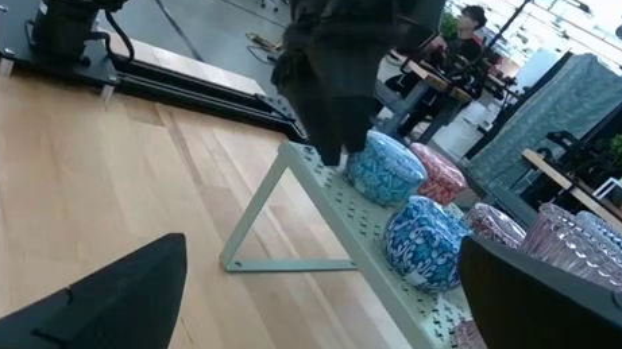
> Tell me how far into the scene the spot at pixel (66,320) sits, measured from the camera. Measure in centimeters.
6.1
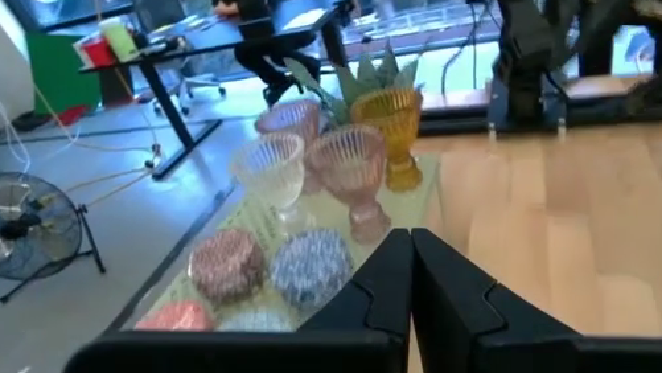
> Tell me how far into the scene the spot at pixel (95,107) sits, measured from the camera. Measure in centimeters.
424.7
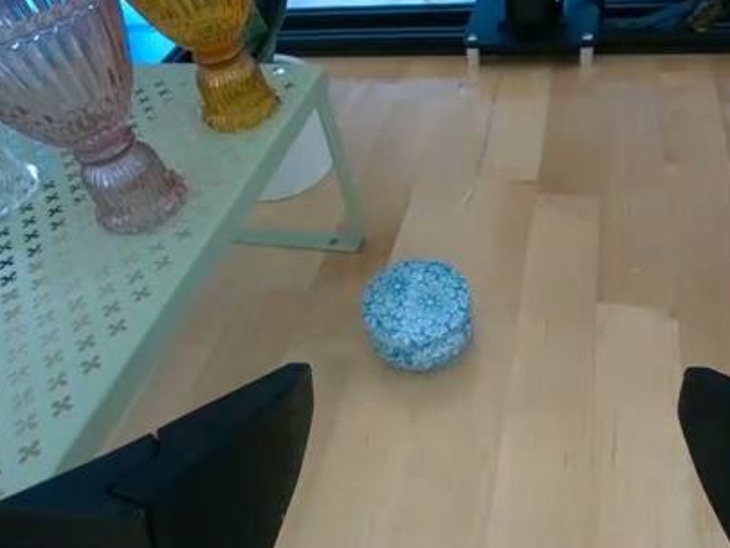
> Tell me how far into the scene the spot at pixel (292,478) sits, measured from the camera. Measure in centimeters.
9.9
